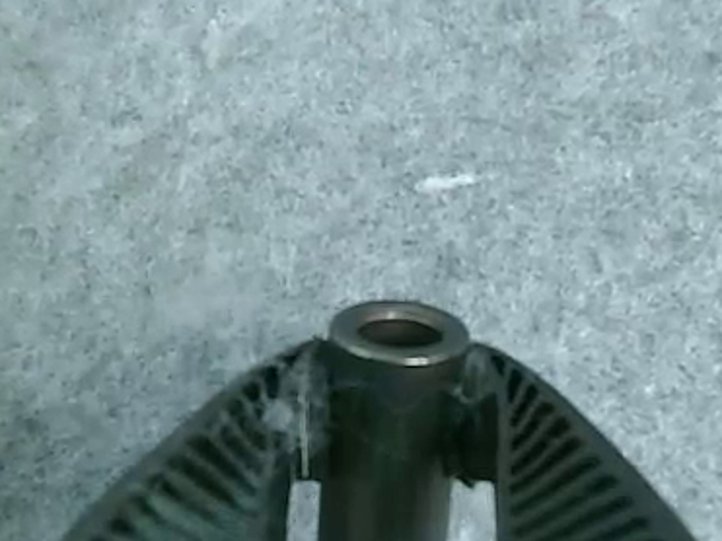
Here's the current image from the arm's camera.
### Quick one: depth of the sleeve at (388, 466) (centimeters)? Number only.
11.9

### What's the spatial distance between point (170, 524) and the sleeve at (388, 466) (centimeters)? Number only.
3.4

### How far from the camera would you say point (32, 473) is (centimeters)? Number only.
20.0

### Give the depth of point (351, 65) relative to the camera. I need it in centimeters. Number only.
19.9

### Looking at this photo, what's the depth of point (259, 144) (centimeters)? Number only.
20.0

